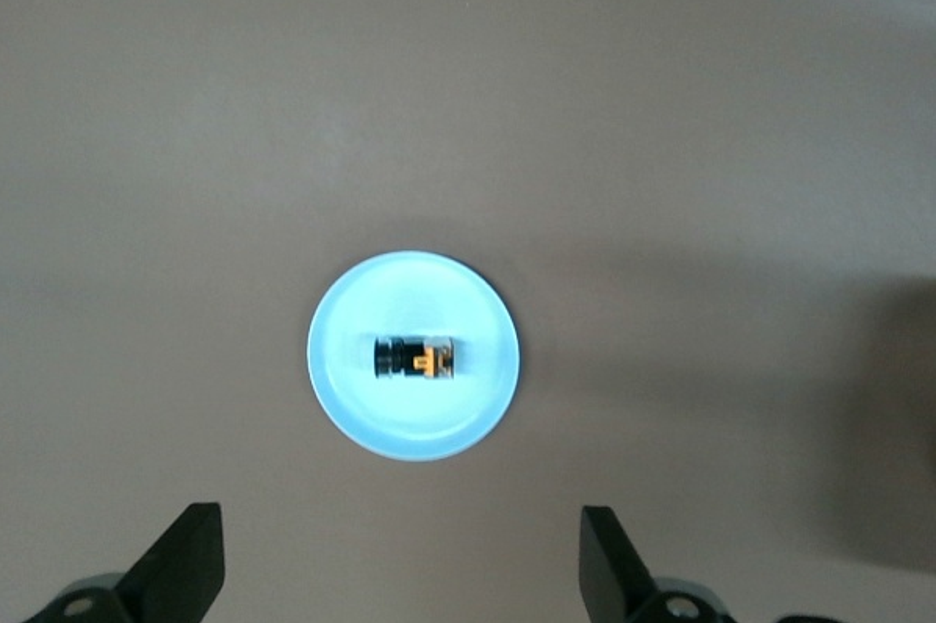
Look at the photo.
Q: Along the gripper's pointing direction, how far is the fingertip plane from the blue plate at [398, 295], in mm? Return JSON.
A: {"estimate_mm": 371}
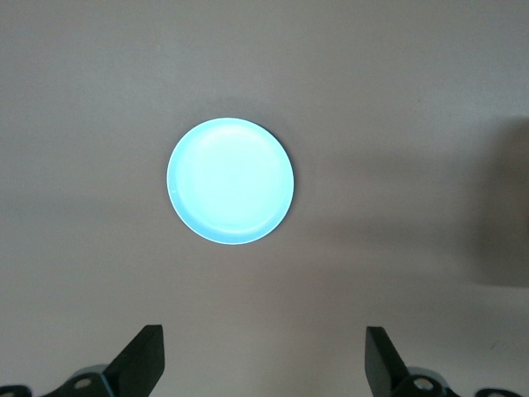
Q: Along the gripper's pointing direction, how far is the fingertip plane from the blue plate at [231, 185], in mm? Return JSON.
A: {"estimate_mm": 353}
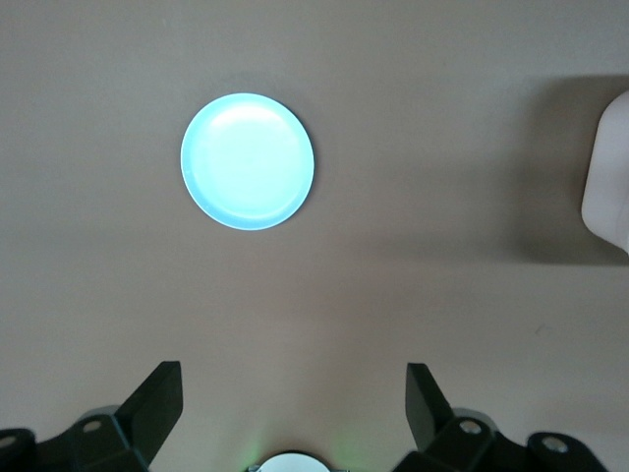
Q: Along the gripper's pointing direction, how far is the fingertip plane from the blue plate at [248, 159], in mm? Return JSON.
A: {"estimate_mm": 380}
